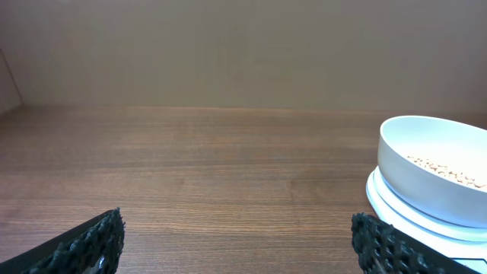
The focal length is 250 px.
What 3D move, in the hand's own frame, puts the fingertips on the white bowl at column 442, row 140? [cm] 28.4 cm right; 8.6 cm down; 24.4 cm forward
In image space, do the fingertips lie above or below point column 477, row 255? above
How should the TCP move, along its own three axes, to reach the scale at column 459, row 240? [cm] 23.3 cm right; 14.5 cm down; 11.8 cm forward
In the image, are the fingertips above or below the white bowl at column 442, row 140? below
